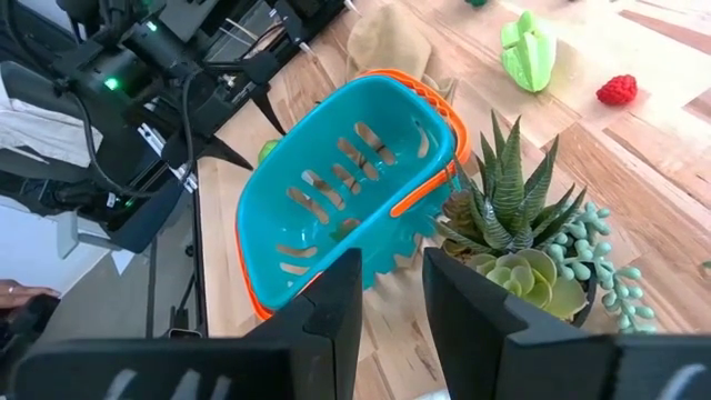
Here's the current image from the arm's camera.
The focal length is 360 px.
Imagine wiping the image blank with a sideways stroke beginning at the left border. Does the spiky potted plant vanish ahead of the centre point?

no

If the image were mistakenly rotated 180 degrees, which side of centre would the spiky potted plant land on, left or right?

left

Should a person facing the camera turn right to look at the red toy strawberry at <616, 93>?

no

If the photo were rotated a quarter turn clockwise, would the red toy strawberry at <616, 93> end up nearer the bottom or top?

bottom

